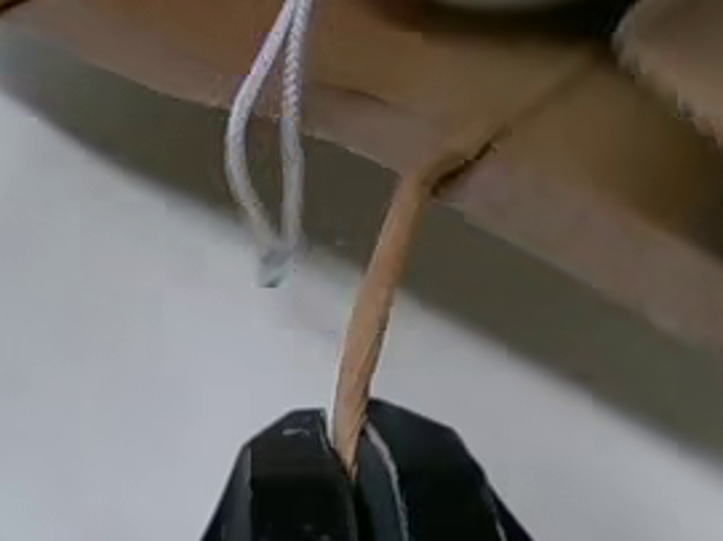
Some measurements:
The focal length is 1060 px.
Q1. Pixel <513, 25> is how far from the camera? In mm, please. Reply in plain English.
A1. The z-distance from the camera to pixel <513, 25> is 152 millimetres.

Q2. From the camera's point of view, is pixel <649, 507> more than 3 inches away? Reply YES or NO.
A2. YES.

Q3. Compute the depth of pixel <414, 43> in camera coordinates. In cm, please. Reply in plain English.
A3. Measured from the camera, pixel <414, 43> is 14.6 centimetres away.

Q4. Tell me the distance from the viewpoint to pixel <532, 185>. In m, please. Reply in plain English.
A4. The z-distance from the camera to pixel <532, 185> is 0.110 metres.

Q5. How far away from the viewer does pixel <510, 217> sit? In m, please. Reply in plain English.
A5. The camera sees pixel <510, 217> at a depth of 0.109 metres.

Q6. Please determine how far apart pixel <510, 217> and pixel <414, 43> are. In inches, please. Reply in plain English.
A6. Pixel <414, 43> lies at a distance from pixel <510, 217> of about 1.8 inches.

